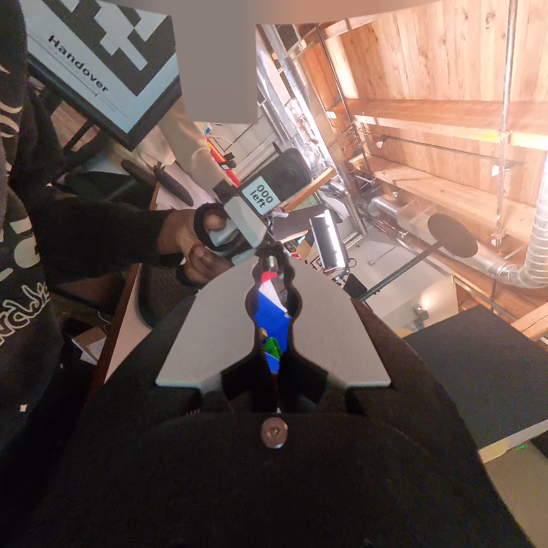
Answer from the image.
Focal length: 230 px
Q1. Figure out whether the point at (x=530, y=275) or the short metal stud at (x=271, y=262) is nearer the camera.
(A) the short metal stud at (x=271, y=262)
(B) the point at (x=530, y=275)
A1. (A) the short metal stud at (x=271, y=262)

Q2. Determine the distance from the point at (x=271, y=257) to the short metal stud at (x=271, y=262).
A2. 4 mm

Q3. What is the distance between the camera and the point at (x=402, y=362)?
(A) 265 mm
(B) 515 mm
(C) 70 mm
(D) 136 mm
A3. (C) 70 mm

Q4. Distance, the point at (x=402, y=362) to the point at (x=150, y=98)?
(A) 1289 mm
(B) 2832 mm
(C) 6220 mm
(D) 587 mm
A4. (D) 587 mm

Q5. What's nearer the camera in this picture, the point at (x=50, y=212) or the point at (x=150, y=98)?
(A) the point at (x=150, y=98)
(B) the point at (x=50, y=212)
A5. (B) the point at (x=50, y=212)

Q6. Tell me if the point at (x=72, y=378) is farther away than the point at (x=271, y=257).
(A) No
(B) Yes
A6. (B) Yes

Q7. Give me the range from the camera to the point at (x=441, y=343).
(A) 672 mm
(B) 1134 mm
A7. (A) 672 mm

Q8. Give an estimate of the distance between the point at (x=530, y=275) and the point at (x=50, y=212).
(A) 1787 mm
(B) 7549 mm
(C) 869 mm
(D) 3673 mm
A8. (D) 3673 mm

